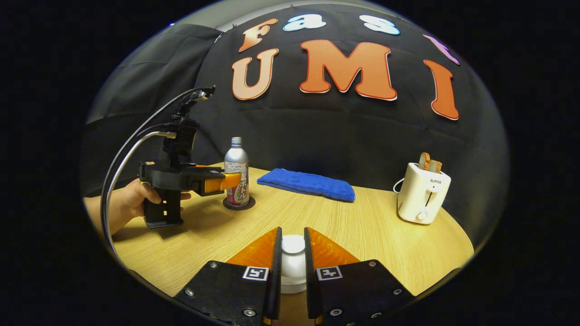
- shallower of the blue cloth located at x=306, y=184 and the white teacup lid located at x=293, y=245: white teacup lid
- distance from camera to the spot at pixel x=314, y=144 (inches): 24.0
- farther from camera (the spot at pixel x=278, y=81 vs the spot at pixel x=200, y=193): spot at pixel x=278, y=81
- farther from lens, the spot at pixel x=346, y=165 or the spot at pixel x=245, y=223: spot at pixel x=346, y=165
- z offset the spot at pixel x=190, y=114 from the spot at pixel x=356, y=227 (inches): 22.6
